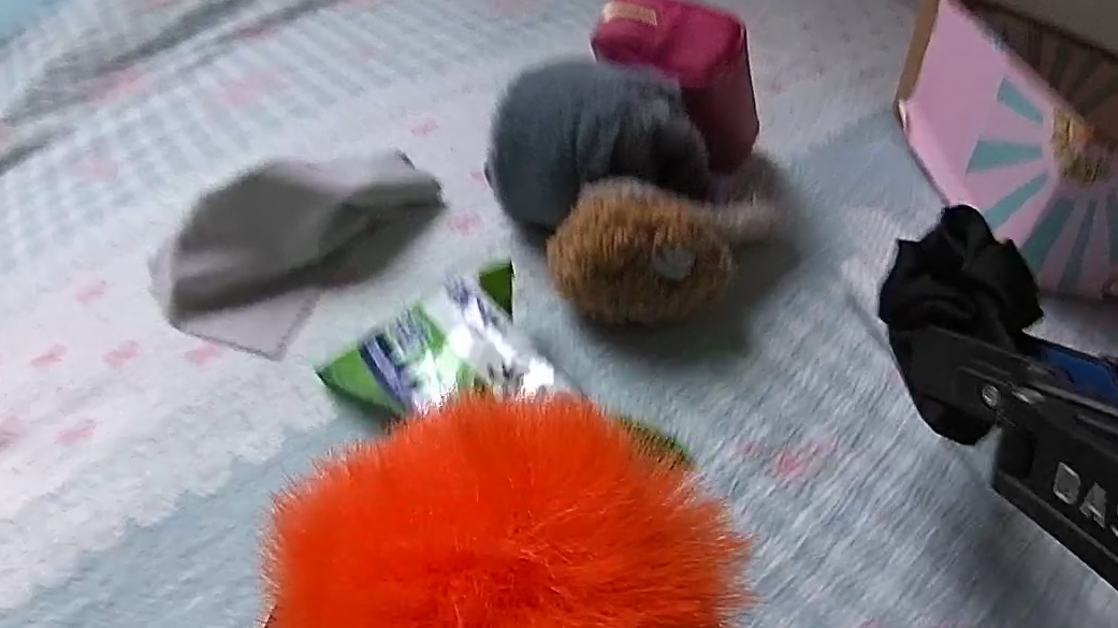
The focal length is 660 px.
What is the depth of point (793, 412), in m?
0.231
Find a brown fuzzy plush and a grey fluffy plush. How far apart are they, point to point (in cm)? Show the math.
Brown fuzzy plush: pixel (634, 256), depth: about 22.4 cm
Grey fluffy plush: pixel (575, 125), depth: about 23.0 cm
Offset across the image: about 5.4 cm
Depth offset = 23.0 - 22.4 = 0.6 cm
Distance = sqrt(offset across the image^2 + depth offset^2) = sqrt(5.4^2 + 0.6^2) = 5.4 cm
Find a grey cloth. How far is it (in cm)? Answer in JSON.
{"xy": [246, 265], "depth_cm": 25.1}
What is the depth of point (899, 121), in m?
0.367
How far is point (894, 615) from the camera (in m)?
0.179
